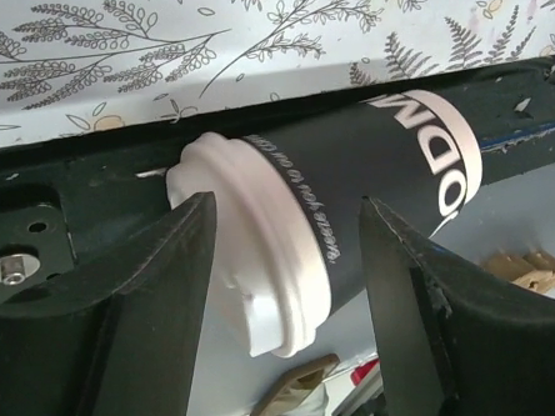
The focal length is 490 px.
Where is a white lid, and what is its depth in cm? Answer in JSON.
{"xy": [269, 286], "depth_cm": 15.7}
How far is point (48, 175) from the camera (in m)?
0.185
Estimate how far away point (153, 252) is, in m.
0.095
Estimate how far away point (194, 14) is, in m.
0.157
